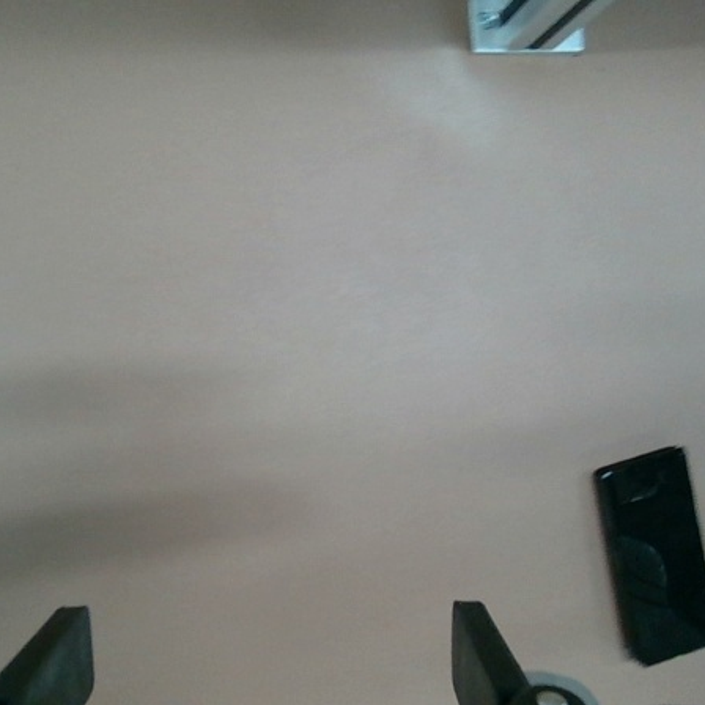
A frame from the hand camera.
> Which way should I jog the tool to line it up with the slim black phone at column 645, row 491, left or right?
right
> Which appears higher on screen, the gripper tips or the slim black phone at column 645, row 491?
the slim black phone at column 645, row 491
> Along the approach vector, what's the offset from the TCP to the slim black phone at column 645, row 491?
0.28 m
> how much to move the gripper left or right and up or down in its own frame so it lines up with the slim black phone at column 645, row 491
right: 0.26 m / down: 0.04 m
